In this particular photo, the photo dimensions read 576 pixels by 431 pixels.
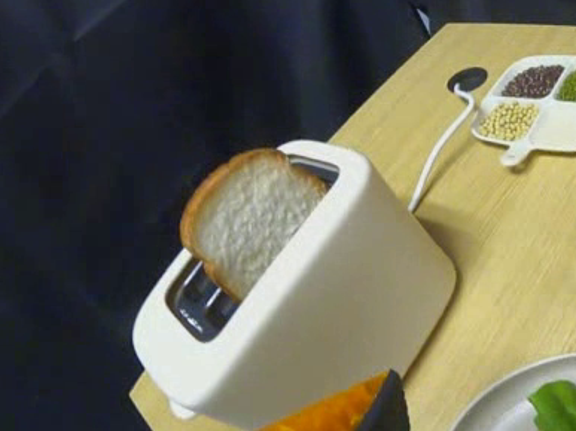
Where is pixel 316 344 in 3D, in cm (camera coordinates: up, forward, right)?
(-8.7, 28.7, 1.2)

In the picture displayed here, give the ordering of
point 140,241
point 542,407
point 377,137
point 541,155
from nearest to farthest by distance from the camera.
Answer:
point 542,407 → point 541,155 → point 377,137 → point 140,241

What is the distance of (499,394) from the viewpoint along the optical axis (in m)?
0.273

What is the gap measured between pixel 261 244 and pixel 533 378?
19.3 centimetres

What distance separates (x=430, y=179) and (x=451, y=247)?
10.6cm

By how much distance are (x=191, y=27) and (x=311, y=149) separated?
2.226 ft

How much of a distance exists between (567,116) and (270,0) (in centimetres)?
70.1

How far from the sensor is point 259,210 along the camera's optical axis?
288mm

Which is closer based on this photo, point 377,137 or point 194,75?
point 377,137

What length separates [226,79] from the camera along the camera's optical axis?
95.1 cm

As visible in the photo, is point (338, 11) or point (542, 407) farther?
point (338, 11)

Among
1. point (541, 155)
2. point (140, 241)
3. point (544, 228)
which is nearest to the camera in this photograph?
point (544, 228)

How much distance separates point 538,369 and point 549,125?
0.910 feet

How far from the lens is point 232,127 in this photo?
3.264 feet

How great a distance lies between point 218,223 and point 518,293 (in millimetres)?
227

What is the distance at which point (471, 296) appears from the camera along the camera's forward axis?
14.18 inches

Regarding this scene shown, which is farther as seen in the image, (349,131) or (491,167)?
(349,131)

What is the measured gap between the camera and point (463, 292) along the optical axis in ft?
1.207

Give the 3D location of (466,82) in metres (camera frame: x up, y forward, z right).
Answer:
(0.193, 0.560, 0.215)

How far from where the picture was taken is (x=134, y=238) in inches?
38.08

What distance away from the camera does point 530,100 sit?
443 mm

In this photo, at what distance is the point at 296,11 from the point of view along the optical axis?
35.83 inches

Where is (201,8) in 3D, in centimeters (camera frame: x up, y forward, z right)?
(42.8, 86.4, -20.7)
